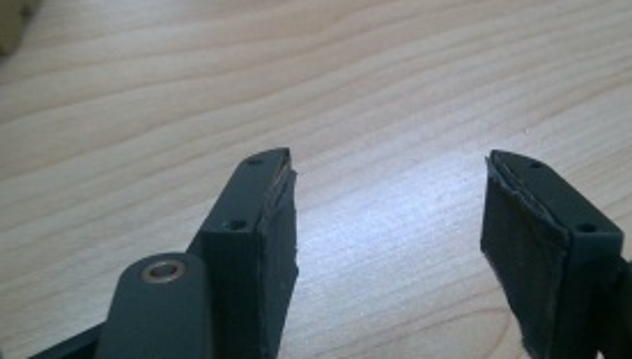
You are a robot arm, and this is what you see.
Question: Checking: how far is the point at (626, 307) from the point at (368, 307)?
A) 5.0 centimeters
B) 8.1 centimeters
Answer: B

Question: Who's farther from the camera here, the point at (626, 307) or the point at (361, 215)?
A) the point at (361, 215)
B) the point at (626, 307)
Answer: A

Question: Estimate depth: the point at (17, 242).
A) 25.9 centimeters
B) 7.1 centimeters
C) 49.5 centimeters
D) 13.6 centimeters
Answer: D

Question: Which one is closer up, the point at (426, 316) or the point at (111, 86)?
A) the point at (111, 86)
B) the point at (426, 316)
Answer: B

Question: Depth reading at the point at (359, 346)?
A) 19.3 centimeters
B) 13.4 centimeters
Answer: B

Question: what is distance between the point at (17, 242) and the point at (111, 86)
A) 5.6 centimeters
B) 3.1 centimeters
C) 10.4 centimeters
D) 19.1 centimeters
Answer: A

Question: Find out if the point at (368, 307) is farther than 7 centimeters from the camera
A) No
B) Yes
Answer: B

